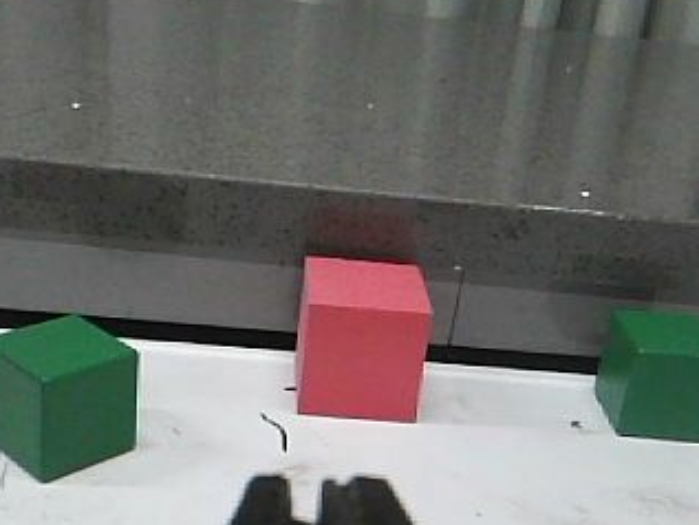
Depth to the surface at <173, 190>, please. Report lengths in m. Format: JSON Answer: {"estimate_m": 0.553}
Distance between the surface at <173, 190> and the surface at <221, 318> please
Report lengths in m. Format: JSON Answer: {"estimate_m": 0.078}
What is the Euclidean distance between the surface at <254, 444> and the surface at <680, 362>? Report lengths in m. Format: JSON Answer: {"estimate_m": 0.210}
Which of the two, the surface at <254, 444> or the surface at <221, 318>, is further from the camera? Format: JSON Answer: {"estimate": "surface at <221, 318>"}
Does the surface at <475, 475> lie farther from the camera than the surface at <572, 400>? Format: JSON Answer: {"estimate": false}
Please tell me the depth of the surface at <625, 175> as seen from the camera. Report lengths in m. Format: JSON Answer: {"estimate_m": 0.646}
